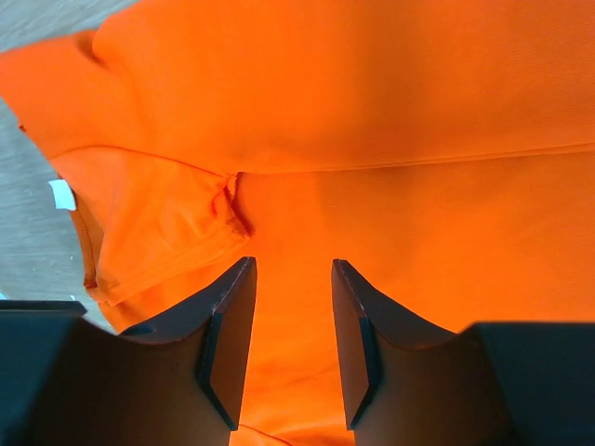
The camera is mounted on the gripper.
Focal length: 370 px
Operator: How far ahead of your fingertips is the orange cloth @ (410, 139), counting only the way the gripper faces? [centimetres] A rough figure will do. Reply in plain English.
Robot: Moving straight along its axis, the tool tip reaches the level of the orange cloth @ (410, 139) after 6 centimetres.
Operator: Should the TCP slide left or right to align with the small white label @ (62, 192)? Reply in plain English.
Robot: To bring the tool in line with the small white label @ (62, 192), nudge it left.
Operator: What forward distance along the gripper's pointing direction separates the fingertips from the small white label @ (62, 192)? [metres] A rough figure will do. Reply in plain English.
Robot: The forward distance from the fingertips along the approach axis to the small white label @ (62, 192) is 0.13 metres.
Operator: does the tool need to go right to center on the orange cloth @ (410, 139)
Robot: Yes.
